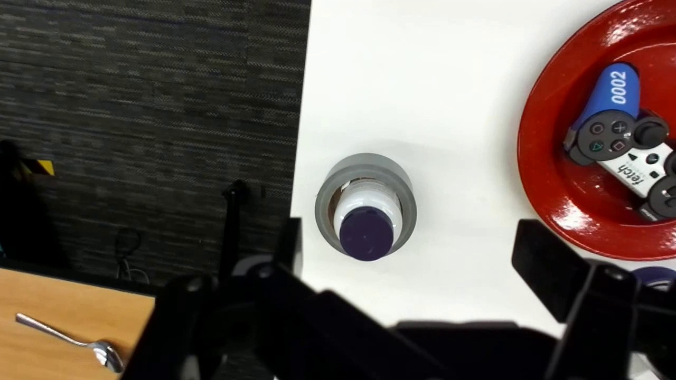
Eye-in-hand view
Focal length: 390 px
Of the spot at (332, 83) and the spot at (157, 72), the more remote from the camera is the spot at (157, 72).
The spot at (247, 157) has a depth from the camera of 124 cm.
The spot at (527, 184) appears at a camera distance of 39 cm.
Between the spot at (208, 160) and the spot at (493, 273), the lens is nearest to the spot at (493, 273).
